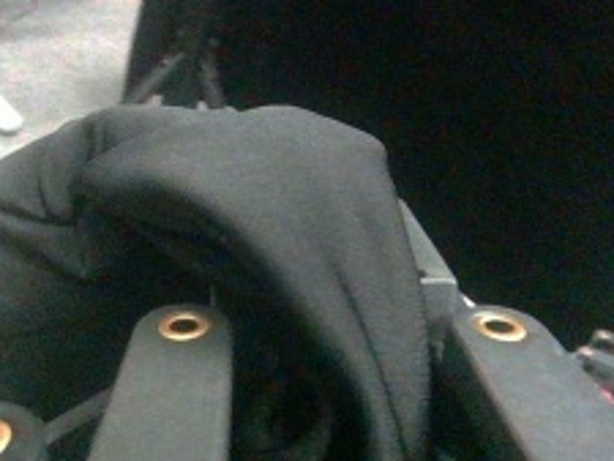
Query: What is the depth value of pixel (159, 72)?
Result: 155.6 cm
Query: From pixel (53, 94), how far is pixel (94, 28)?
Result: 55.0 cm
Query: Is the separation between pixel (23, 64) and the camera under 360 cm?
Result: Yep
